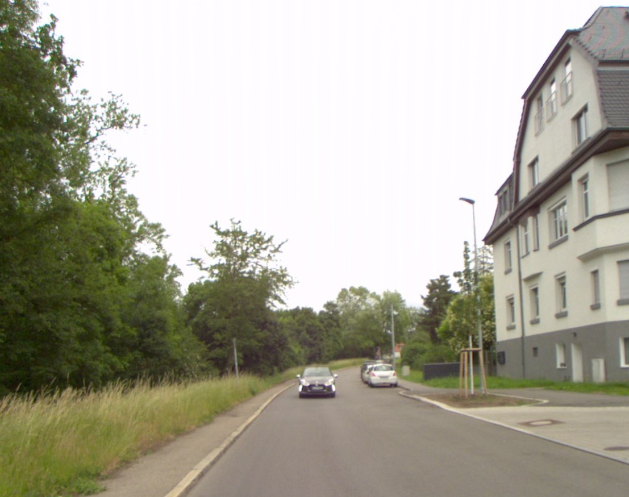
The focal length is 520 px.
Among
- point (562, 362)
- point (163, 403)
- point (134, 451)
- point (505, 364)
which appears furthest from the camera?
point (505, 364)

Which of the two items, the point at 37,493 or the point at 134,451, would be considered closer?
the point at 37,493

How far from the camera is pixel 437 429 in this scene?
12.2 metres

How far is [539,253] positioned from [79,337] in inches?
892

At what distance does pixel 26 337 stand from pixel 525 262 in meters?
24.1

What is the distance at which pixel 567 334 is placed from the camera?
75.9ft

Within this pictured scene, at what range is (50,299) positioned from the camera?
1915 centimetres

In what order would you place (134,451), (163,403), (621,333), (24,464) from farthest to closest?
(621,333) → (163,403) → (134,451) → (24,464)

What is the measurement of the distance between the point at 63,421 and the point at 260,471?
351 cm

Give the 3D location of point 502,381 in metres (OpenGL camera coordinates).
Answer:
(10.28, -7.30, -27.75)

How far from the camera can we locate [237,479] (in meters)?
7.09

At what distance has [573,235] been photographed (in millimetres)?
23358

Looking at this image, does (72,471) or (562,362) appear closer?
(72,471)

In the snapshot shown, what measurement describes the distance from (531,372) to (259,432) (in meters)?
19.9

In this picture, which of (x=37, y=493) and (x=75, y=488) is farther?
(x=75, y=488)

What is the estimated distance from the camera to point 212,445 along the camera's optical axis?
9.79m

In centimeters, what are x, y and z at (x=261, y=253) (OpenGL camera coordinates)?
(-422, -61, -4076)

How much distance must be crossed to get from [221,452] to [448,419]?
25.1 feet

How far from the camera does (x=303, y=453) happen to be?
9175 mm

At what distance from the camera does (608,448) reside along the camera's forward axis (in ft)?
28.0

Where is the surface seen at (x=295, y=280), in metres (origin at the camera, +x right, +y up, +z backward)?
(-1.68, -2.83, -43.51)

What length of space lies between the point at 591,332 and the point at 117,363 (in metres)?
21.8

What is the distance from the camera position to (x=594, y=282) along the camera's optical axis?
21.2 meters
